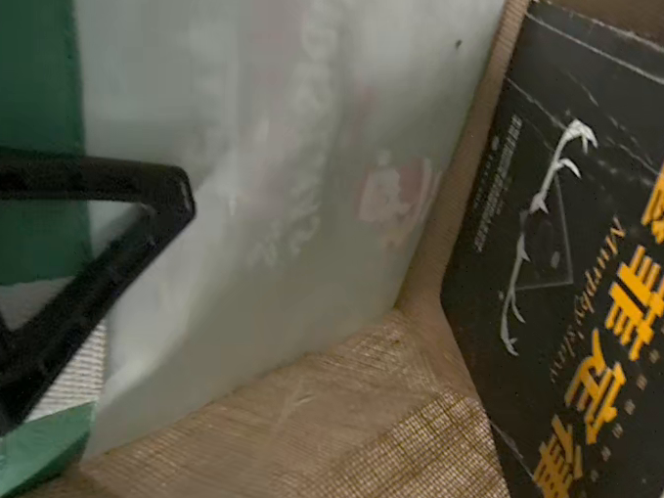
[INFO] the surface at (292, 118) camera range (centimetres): 24.1
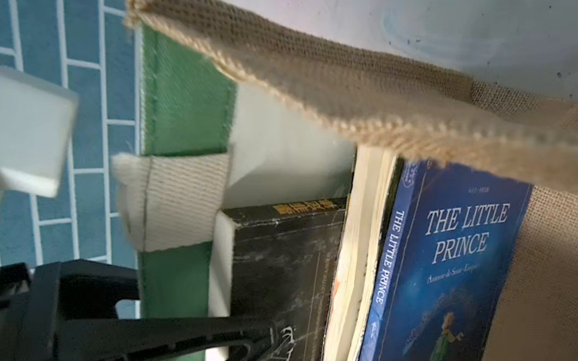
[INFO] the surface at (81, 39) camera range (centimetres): 51.0
